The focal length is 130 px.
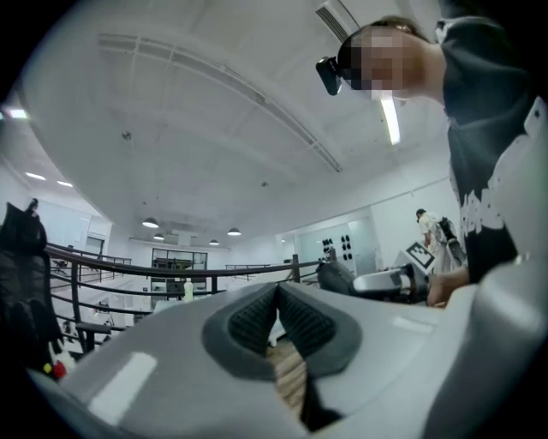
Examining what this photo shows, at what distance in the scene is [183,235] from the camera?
595.7cm

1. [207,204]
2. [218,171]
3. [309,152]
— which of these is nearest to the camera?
[309,152]

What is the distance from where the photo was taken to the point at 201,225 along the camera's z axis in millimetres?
6865

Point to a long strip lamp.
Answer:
(390, 120)

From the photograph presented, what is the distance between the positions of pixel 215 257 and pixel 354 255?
7.238 meters

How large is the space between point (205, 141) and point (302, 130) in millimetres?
2228

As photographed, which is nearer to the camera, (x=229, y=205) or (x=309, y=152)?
(x=309, y=152)

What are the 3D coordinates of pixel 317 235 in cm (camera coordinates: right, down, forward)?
(196.6, 76.5, 615.7)

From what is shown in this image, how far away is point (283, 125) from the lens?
2.169 meters

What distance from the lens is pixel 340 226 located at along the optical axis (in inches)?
217.12

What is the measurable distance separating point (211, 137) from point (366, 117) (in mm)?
3416

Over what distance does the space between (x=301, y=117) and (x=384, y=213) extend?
304.6 centimetres

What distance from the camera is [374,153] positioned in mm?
2991

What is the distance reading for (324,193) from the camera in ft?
13.106

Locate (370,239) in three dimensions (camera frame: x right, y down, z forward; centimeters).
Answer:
(379.1, 81.0, 458.0)

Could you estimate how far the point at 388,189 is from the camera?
269.5 cm

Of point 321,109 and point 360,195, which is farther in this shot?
point 360,195

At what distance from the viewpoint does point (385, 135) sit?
230.3 cm
